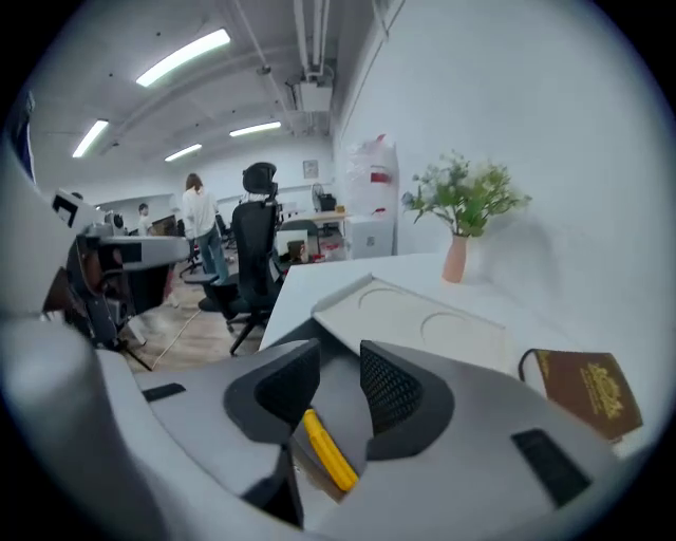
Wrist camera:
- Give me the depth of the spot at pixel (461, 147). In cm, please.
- It's 39.2 cm away.
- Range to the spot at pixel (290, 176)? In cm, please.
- It's about 471.2 cm away.
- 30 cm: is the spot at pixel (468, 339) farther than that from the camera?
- no
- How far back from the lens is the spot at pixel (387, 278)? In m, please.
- Roughly 0.469 m.
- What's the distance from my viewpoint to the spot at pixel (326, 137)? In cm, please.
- Somewhere near 427.7 cm.
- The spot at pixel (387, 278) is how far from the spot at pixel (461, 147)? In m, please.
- Roughly 0.531 m in a straight line.
